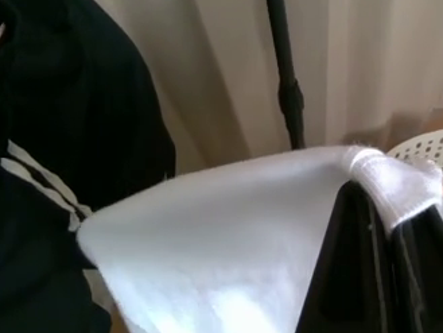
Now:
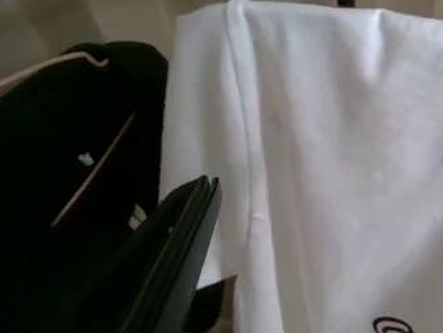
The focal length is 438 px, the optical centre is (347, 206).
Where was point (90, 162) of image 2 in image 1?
out of view
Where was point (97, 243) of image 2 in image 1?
out of view
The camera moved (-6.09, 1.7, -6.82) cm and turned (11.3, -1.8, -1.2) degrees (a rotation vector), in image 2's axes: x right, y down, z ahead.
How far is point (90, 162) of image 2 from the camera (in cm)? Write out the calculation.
In image 1: out of view, so can't triangulate
Depth by eye ≈ 46.4 cm
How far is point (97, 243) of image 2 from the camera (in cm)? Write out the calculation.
In image 1: out of view, so can't triangulate
Depth by eye ≈ 40.8 cm
